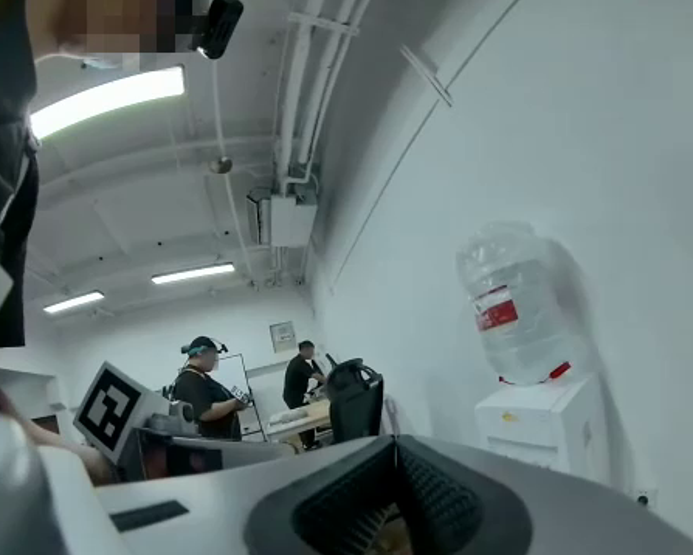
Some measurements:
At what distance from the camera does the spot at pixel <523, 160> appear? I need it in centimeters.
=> 62.6
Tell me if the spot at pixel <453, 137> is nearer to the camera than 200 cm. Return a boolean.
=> true
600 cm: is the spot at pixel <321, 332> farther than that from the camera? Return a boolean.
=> false
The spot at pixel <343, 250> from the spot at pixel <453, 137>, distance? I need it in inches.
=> 64.9
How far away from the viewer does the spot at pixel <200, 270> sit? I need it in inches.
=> 126.2
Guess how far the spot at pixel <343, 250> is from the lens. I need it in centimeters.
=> 245.6
